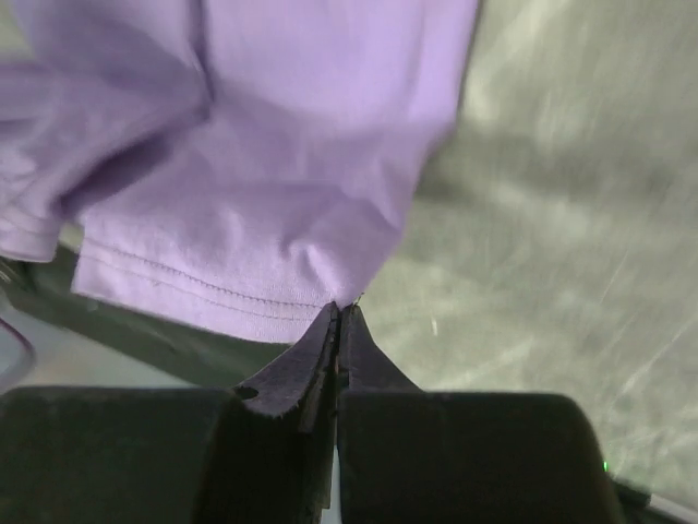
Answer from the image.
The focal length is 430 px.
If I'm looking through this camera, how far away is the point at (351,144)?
~19.5cm.

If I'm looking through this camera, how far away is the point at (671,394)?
~24.0cm.

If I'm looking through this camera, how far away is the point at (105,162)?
~18.6cm.

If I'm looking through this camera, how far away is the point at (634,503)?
~30.5cm.

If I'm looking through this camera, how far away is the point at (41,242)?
~17.2cm.

